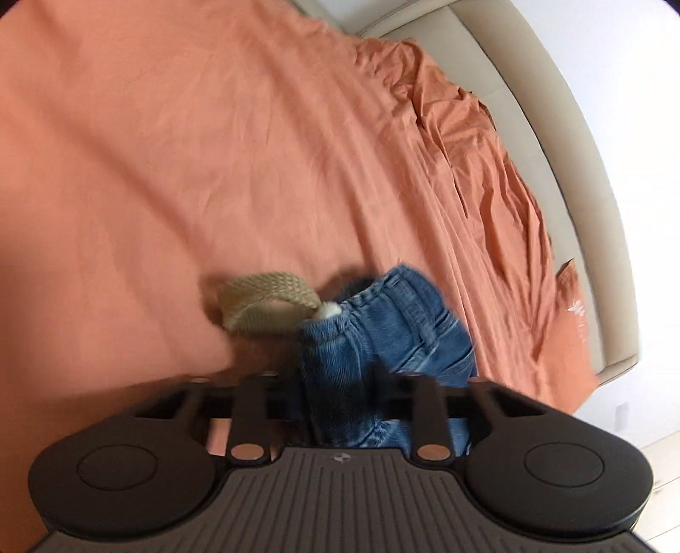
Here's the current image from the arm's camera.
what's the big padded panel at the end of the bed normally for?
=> leaning back against in bed
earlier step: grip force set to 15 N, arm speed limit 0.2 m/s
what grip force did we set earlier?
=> 15 N
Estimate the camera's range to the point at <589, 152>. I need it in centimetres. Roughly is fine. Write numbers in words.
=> eighty-five centimetres
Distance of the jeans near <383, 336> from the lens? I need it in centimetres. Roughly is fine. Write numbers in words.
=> fifteen centimetres
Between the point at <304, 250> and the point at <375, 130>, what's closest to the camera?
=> the point at <304, 250>
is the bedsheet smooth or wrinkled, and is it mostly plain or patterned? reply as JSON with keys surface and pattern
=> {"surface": "wrinkled", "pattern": "plain"}
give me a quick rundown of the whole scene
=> The gripper is over a bed with a wrinkled orange sheet, and a bunched-up piece of blue denim sits right at its jaws. A tan woven strap or loop lies next to the denim. A cream padded headboard and a white wall are in the background.
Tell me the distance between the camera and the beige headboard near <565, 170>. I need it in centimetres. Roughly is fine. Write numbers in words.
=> ninety-three centimetres
